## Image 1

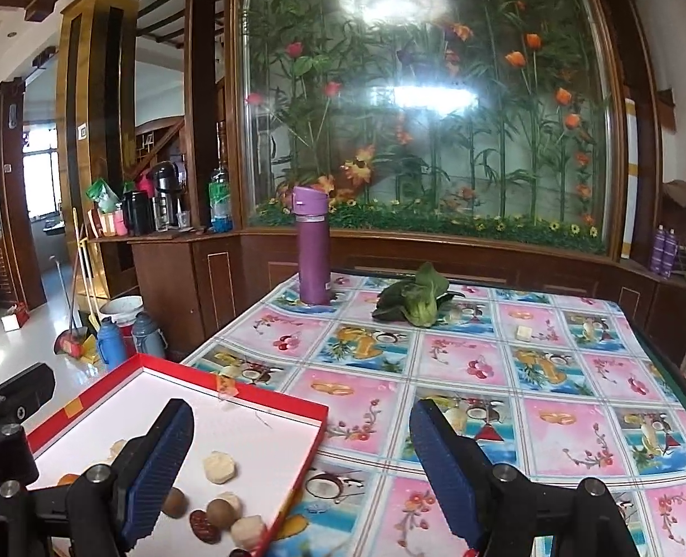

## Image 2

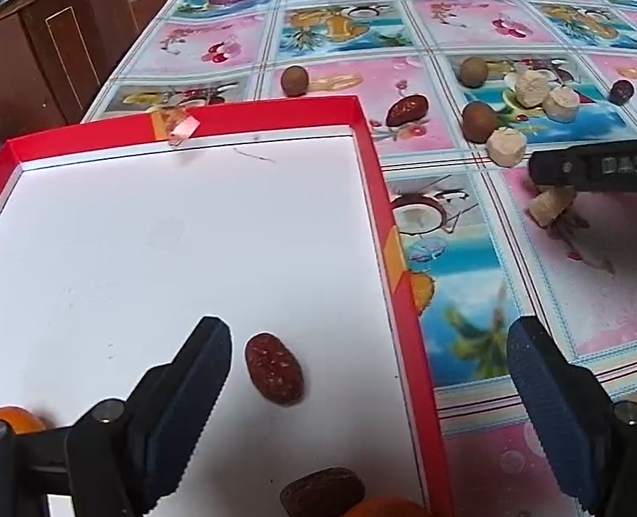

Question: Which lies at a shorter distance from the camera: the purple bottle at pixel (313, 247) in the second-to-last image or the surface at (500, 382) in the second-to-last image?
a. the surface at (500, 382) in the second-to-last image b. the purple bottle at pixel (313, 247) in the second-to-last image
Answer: a

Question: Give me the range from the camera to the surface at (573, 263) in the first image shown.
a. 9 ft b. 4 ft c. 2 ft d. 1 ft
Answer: b

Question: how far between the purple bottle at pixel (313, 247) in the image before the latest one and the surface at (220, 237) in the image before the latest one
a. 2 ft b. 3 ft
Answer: b

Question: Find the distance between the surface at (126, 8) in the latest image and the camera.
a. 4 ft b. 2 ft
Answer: a

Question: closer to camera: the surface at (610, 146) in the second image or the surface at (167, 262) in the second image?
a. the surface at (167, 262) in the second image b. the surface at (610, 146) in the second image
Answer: b

